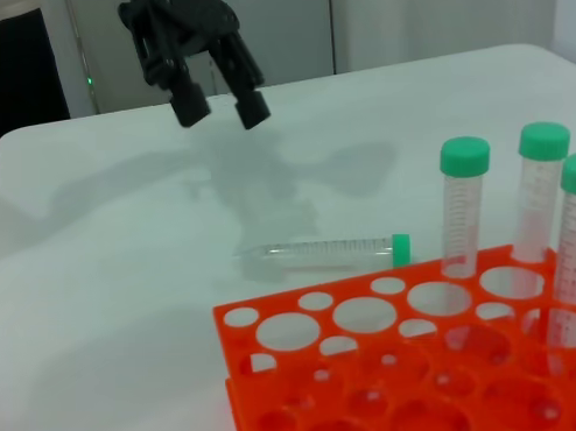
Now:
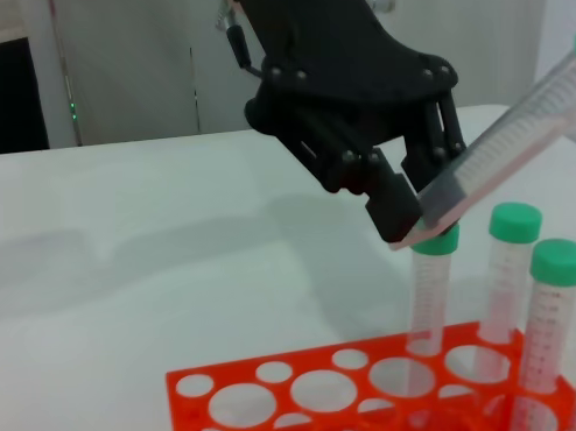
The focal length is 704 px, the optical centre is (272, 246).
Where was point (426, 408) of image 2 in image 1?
[464, 324]
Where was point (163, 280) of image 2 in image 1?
[198, 232]
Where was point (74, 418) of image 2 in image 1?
[125, 361]
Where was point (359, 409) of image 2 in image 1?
[400, 329]
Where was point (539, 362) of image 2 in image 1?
[572, 274]
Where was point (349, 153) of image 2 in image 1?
moved
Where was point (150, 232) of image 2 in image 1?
[182, 188]
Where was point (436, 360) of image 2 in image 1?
[472, 281]
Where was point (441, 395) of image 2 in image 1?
[478, 312]
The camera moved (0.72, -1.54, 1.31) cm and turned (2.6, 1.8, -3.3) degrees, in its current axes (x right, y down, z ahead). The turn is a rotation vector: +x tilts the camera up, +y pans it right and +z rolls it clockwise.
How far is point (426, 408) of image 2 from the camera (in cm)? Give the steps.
Match in image 1: (464, 324)
Lens distortion: small
With the camera's turn undone = (464, 324) rotated by (-2.6, -1.8, 3.3) degrees = (436, 366)
Disparity in y = 366 - 408 = -42 px
Pixels from centre = 366 - 246 = 120 px
Depth = (focal length * move down - pixels from centre * move ahead) / disparity = (704 * (-1.54) - 120 * 1.31) / (-42) = (-1084.16 - 157.2) / (-42) = -1241.36 / (-42) = 29.6 cm
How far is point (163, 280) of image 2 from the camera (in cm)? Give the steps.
Match in image 1: (198, 232)
Lens distortion: small
With the camera's turn undone = (198, 232) rotated by (-2.6, -1.8, 3.3) degrees = (176, 259)
Disparity in y = 259 - 280 = -21 px
Pixels from centre = 259 - 246 = 13 px
Depth = (focal length * move down - pixels from centre * move ahead) / disparity = (704 * (-1.54) - 13 * 1.31) / (-21) = (-1084.16 - 17.03) / (-21) = -1101.19 / (-21) = 52.4 cm
